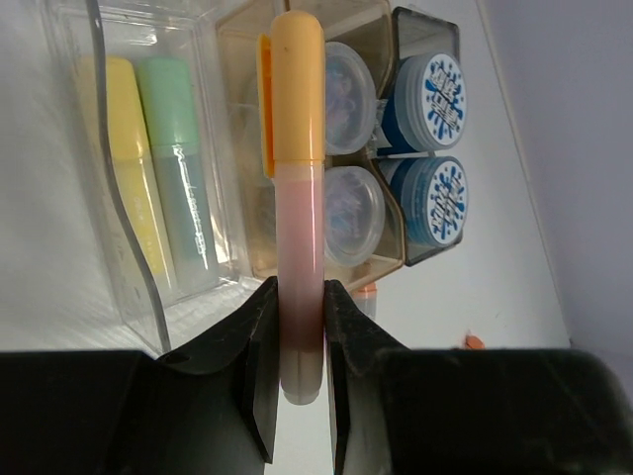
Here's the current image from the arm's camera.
Prompt: After swapping the positions of the orange-tipped translucent pen @ (291, 63) and the yellow-orange pen cap @ (126, 123) in an editor, which side of the yellow-orange pen cap @ (126, 123) is the orange-tipped translucent pen @ (291, 63) on, left or right?
1: right
2: left
Response: 2

Prompt: If a pan meant to centre the yellow-orange pen cap @ (126, 123) went the right way but far too far, which edge of the view would the yellow-orange pen cap @ (126, 123) drift toward, left or right?
1: right
2: left
Response: 1

